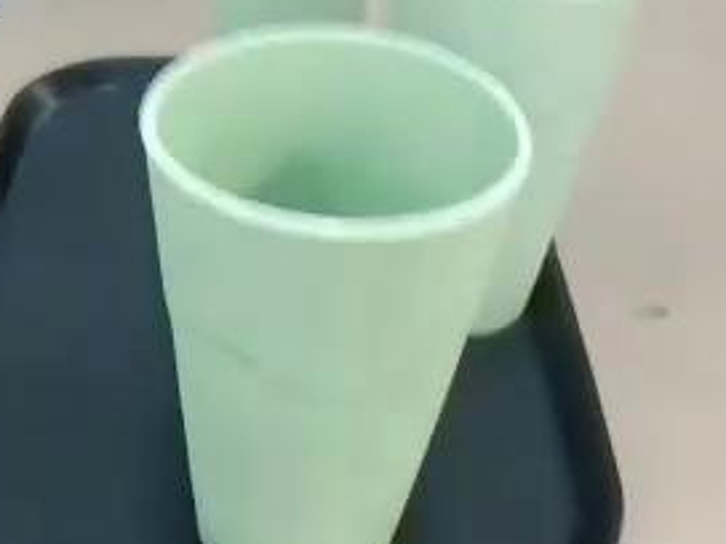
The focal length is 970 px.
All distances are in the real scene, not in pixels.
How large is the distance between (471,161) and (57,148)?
29.0cm

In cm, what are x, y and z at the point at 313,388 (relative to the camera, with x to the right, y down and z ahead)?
(-1.1, 2.6, 21.4)

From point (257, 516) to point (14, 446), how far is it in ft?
0.373

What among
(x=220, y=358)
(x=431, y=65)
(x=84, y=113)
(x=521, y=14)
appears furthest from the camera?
(x=84, y=113)

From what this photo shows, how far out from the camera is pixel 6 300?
1.246 feet

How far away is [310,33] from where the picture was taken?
0.243m

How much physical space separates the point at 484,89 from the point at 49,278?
233mm

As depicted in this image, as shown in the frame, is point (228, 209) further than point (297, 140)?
No

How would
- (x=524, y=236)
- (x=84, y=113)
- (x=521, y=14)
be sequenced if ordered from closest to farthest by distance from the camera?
(x=521, y=14), (x=524, y=236), (x=84, y=113)

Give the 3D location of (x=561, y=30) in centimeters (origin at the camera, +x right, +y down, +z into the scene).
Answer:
(6.3, -7.5, 29.3)

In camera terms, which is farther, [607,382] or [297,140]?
[607,382]

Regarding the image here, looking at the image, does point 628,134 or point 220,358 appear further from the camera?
point 628,134

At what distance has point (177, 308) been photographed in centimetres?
22.5

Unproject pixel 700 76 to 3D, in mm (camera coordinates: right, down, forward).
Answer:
(226, -131, 611)

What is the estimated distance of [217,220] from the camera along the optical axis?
0.187m

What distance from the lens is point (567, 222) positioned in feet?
1.528

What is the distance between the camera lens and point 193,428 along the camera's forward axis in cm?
25.6

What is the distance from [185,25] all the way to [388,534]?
397 millimetres

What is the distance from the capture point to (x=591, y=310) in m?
0.421

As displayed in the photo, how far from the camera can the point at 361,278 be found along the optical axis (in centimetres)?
18.9

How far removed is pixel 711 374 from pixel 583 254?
85mm

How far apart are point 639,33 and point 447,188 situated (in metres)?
0.460

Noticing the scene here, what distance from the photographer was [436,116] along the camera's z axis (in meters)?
0.245
